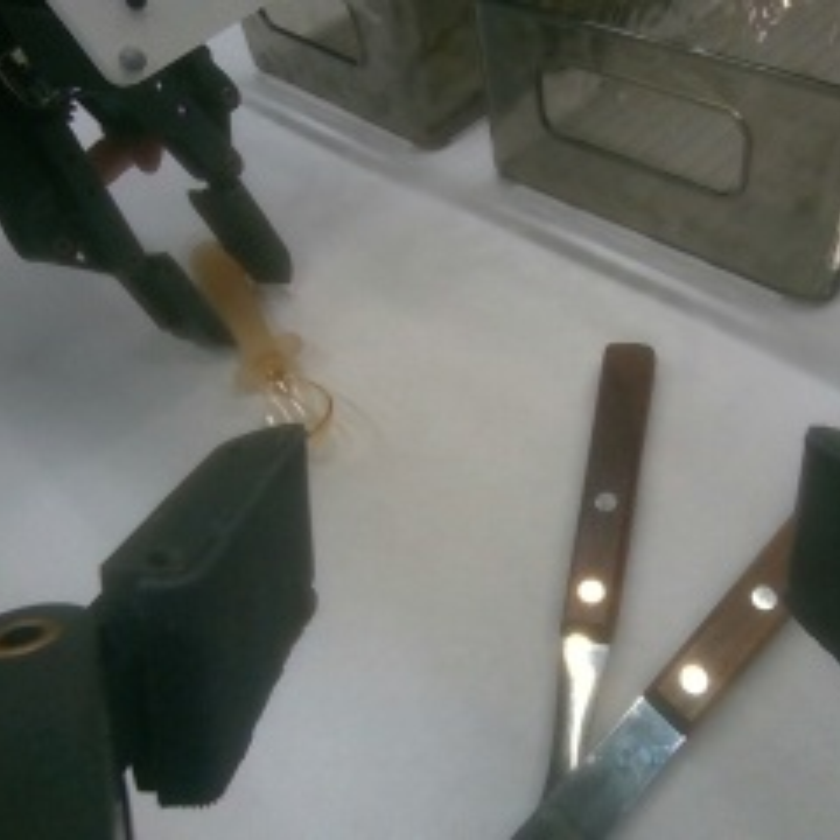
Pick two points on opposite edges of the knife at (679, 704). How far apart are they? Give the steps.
True size ≈ 1.2 cm
Edges: (655, 682), (699, 721)
Apparent size = sqrt((699 - 655)^2 + (721 - 682)^2) = 59 px
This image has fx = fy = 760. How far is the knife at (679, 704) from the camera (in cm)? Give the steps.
Distance from the camera = focal length * true size / apparent size = 760 * 1.2 / 59 = 15.5 cm
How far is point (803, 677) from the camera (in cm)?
17.9
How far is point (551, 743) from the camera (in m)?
0.18
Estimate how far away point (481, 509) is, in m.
0.22
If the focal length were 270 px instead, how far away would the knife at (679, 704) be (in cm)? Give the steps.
Distance from the camera = focal length * true size / apparent size = 270 * 1.2 / 59 = 5.5 cm
